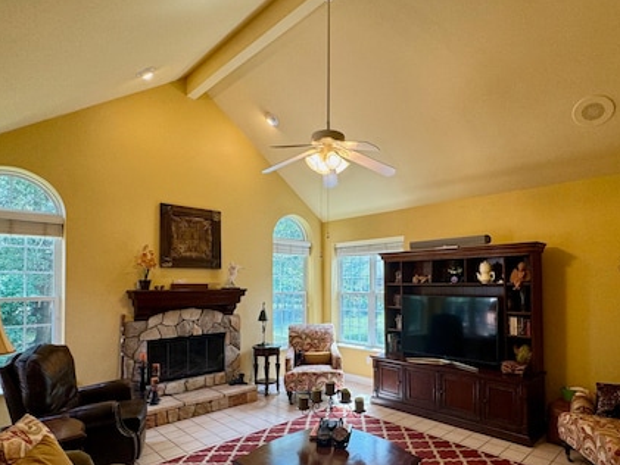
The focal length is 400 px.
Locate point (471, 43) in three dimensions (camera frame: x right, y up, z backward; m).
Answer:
(1.36, 1.55, -3.38)

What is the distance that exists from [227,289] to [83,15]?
345 centimetres

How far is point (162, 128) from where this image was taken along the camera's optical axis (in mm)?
5373

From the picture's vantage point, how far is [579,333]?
377 centimetres

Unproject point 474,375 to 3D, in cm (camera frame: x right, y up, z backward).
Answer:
(177, -154, -395)

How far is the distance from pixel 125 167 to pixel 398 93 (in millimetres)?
3267

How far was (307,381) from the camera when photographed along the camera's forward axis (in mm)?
4755

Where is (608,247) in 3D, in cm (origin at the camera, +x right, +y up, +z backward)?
(297, -16, -368)

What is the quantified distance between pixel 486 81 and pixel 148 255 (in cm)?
403

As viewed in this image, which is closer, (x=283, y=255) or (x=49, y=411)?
(x=49, y=411)

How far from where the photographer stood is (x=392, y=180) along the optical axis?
17.3 ft

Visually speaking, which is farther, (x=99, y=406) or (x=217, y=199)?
(x=217, y=199)

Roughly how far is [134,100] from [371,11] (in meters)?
3.12

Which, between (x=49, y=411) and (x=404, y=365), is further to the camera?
(x=404, y=365)

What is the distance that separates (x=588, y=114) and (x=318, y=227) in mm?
4262

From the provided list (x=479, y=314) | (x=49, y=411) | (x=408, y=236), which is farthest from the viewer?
(x=408, y=236)

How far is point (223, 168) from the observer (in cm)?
585

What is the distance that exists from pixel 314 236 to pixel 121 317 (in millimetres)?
3178

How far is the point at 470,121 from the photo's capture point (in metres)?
4.01

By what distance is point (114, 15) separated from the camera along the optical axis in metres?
2.85

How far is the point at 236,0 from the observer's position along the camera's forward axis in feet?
11.4

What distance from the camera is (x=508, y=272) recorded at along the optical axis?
4.21 m

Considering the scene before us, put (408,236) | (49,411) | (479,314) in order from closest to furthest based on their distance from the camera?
(49,411) → (479,314) → (408,236)
